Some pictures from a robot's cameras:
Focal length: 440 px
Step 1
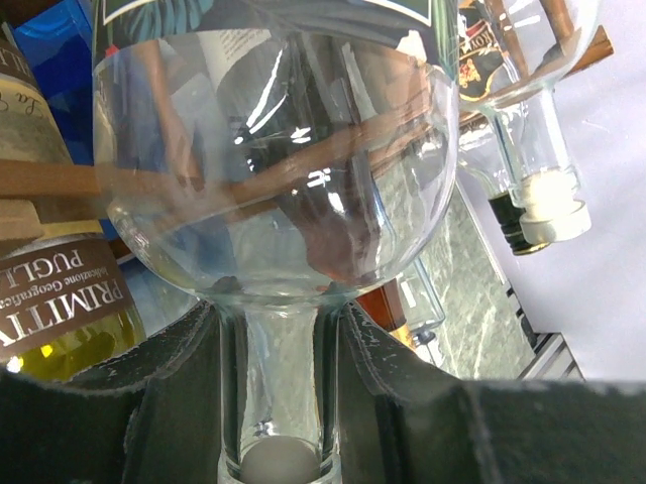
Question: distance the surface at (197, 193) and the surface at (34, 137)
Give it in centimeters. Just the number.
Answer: 9.7

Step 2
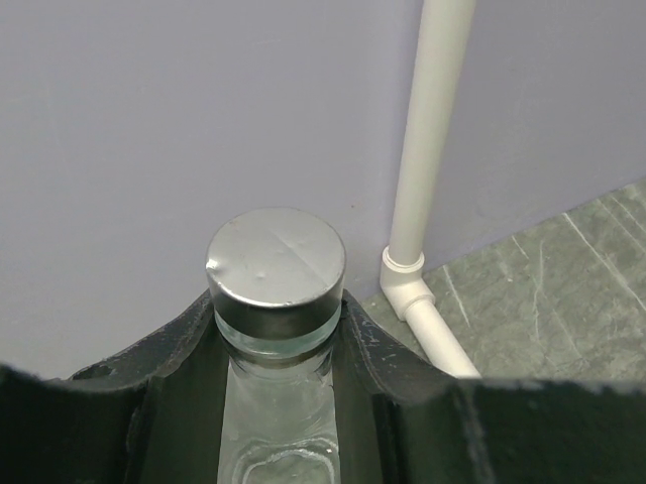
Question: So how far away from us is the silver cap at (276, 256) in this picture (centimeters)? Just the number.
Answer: 10.0

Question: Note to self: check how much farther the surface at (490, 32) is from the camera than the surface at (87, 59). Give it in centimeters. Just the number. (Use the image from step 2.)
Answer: 8.7

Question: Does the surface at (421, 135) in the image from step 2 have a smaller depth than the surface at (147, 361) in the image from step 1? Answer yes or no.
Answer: No.

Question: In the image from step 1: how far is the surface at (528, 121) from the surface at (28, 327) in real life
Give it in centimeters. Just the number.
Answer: 23.3

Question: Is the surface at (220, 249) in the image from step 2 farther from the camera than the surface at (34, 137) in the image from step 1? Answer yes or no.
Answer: No.

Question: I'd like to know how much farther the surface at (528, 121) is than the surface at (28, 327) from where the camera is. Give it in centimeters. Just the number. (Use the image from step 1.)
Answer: 10.7

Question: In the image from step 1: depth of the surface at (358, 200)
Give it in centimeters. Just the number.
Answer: 8.2

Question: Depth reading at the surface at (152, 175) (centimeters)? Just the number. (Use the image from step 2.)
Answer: 23.1

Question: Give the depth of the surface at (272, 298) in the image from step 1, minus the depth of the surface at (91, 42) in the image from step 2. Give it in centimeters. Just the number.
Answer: -9.1

